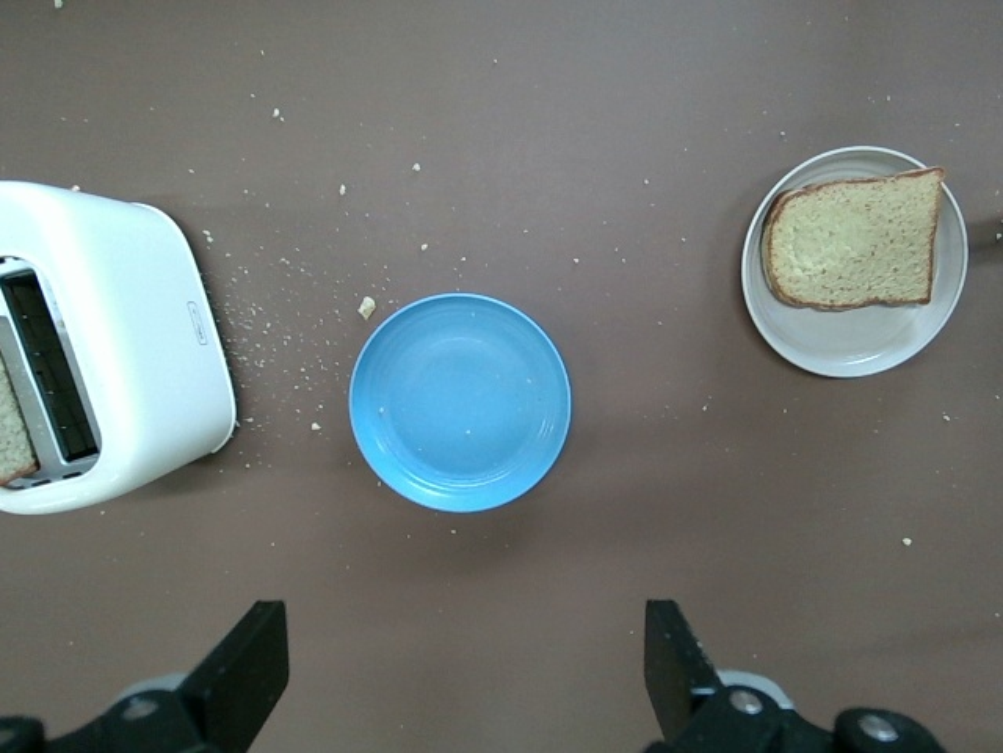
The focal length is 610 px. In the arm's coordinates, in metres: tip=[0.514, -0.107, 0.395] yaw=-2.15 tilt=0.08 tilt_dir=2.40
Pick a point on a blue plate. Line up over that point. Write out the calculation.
Blue plate: at (461, 391)
Where the gripper would land: (501, 377)
Offset right in the picture ≈ -0.036 m
Offset up in the picture ≈ -0.012 m
Picture right, in the arm's axes = (cos(yaw), sin(yaw)) = (cos(-2.15), sin(-2.15)) = (-0.547, -0.837)
Picture up, in the arm's axes = (-sin(yaw), cos(yaw)) = (0.837, -0.547)
Move = offset right · picture right + offset up · picture up = -0.036 · (-0.547, -0.837) + (-0.012) · (0.837, -0.547) = (0.010, 0.037) m
Goal = tip + move = (0.514, -0.107) + (0.010, 0.037) = (0.524, -0.070) m
Distance to move = √(0.010² + 0.037²) = 0.038 m
Already lined up (within 0.02 m)? 0.038 ≥ 0.02, so no
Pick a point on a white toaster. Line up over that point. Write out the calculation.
White toaster: at (110, 338)
Where the gripper would land: (501, 377)
Offset right in the picture ≈ -0.260 m
Offset up in the picture ≈ 0.056 m
Picture right, in the arm's axes = (cos(yaw), sin(yaw)) = (cos(-2.15), sin(-2.15)) = (-0.547, -0.837)
Picture up, in the arm's axes = (-sin(yaw), cos(yaw)) = (0.837, -0.547)
Move = offset right · picture right + offset up · picture up = -0.260 · (-0.547, -0.837) + 0.056 · (0.837, -0.547) = (0.189, 0.187) m
Goal = tip + move = (0.514, -0.107) + (0.189, 0.187) = (0.703, 0.080) m
Distance to move = √(0.189² + 0.187²) = 0.266 m
Already lined up (within 0.02 m)? 0.266 ≥ 0.02, so no
